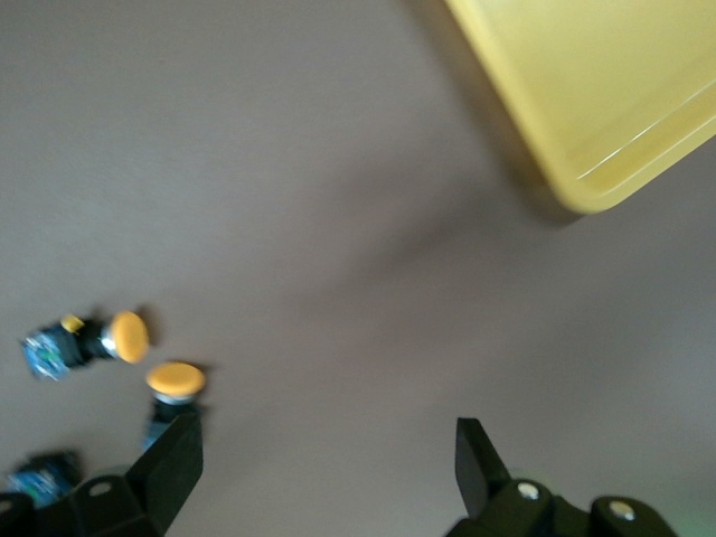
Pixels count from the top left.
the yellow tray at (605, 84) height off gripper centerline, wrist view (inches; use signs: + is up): 7.3
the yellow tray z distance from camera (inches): 13.4
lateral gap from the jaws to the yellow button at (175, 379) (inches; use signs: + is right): -5.2
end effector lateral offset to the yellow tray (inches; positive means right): 8.1
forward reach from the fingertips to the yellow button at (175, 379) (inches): 6.7
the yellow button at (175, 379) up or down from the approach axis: down
